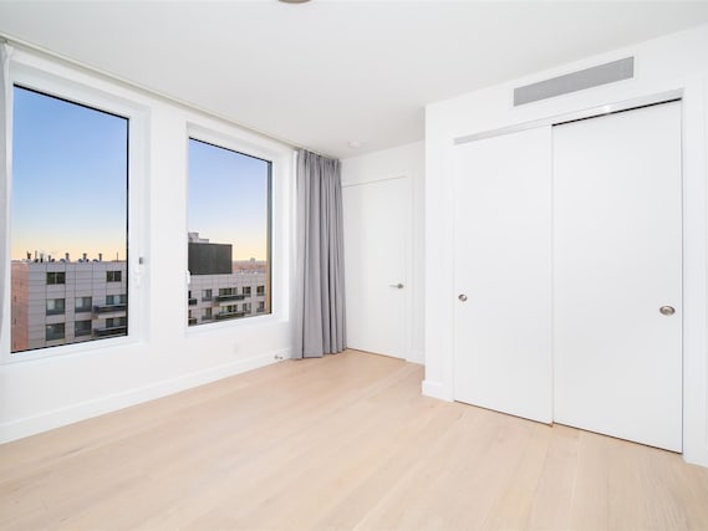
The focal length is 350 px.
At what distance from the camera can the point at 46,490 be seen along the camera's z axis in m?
1.66

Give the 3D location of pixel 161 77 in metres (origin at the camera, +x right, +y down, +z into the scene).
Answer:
(-1.42, -1.38, 2.49)

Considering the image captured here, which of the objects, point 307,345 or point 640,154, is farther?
point 307,345

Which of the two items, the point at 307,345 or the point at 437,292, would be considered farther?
the point at 307,345

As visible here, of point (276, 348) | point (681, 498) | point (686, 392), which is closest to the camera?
point (681, 498)

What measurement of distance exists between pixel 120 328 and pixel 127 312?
138 millimetres

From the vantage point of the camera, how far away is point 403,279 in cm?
412

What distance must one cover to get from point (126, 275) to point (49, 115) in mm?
1257

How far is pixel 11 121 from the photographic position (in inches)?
84.7

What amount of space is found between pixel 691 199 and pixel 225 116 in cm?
347

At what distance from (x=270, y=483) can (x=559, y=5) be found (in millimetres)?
2912

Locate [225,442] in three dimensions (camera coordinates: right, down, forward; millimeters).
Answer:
(-816, 1120, 2163)

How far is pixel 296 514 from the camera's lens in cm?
156

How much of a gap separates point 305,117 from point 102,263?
2.13 metres

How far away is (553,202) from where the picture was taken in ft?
8.36

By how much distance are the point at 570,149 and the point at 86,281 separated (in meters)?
3.67

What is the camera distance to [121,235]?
9.00 feet

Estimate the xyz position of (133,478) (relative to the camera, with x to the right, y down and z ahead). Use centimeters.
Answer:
(-117, 112, 178)

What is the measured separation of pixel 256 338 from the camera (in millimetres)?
3675

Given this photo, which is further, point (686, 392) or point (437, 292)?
point (437, 292)

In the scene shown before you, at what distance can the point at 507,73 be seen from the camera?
253 centimetres

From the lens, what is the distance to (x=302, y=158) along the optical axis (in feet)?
13.3

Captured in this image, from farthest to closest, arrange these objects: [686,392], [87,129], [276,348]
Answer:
[276,348] → [87,129] → [686,392]
